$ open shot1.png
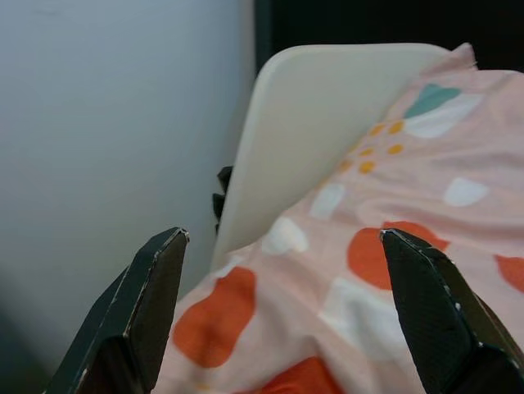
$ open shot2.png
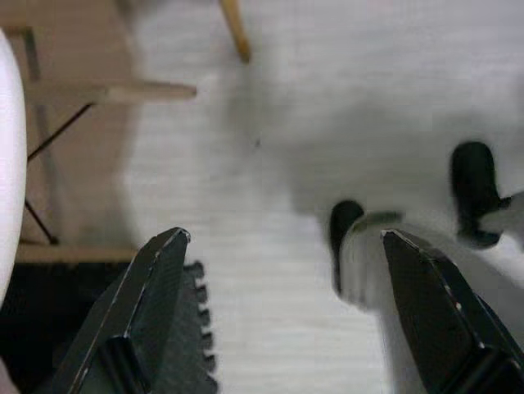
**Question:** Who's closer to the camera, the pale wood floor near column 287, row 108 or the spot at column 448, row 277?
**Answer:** The spot at column 448, row 277 is closer.

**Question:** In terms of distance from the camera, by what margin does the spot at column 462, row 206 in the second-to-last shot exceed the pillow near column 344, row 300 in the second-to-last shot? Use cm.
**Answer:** Roughly 4.3 cm farther from the camera.

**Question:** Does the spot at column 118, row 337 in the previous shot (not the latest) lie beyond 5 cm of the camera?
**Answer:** Yep

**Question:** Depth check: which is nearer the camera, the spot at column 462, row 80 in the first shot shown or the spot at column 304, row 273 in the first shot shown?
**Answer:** That's the spot at column 304, row 273 in the first shot shown.

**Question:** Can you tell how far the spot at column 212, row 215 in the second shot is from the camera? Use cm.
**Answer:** The depth is 68.7 cm.

